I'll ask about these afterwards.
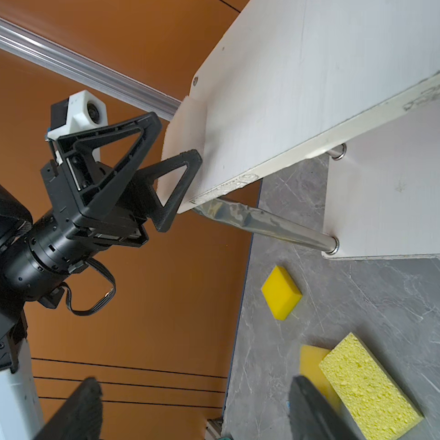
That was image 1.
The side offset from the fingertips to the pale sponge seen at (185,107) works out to 6 mm left.
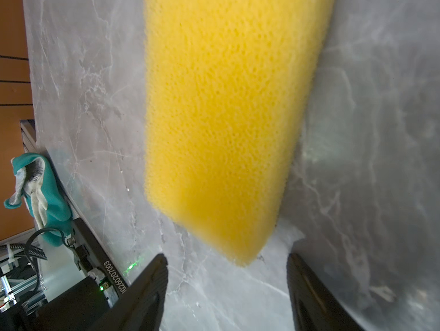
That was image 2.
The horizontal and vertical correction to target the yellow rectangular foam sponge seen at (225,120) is 1 mm right and 65 mm up.
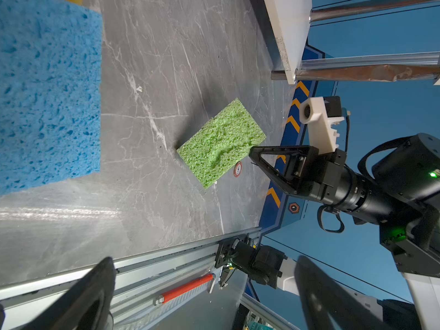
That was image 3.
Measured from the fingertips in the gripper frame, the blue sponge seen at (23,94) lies 110 mm left, 71 mm up and 58 mm forward.
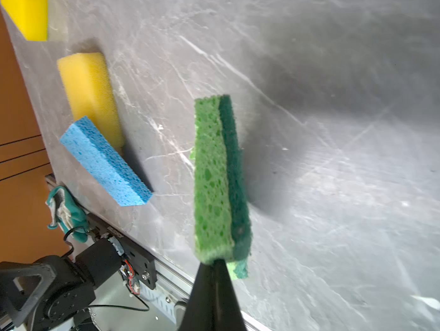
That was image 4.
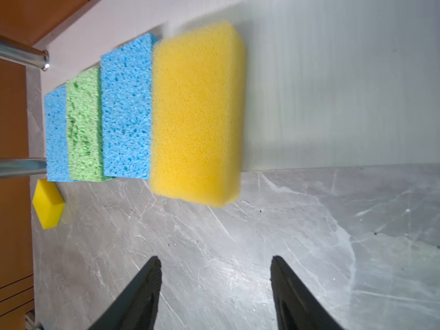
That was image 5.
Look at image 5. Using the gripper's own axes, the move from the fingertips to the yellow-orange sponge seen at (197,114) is 10 mm left, 57 mm up and 64 mm forward.
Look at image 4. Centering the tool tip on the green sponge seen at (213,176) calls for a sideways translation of 2 mm right.
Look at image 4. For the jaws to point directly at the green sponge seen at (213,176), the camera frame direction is up.
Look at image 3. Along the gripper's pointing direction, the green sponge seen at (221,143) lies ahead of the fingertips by 195 mm.
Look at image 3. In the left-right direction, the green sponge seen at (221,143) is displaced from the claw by 27 mm right.
